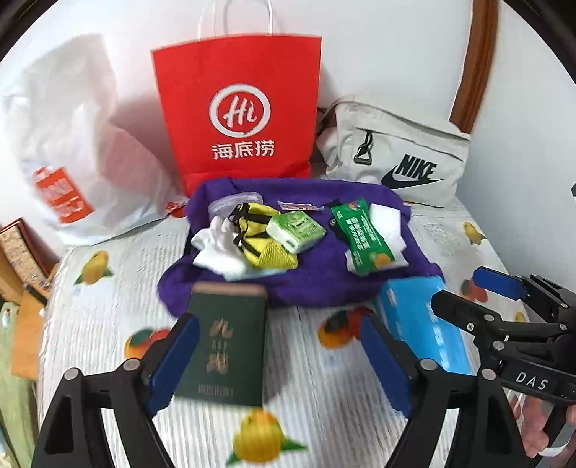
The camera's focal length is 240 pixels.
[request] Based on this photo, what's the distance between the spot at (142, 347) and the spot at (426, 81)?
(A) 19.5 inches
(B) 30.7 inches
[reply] B
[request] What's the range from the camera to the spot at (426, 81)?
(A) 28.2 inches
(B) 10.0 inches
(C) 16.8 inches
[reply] C
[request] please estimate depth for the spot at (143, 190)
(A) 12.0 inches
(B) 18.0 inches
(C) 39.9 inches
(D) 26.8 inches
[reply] A
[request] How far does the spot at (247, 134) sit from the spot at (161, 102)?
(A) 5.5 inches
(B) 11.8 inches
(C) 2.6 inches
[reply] A
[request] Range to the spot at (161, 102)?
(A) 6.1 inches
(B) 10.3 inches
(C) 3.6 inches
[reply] B
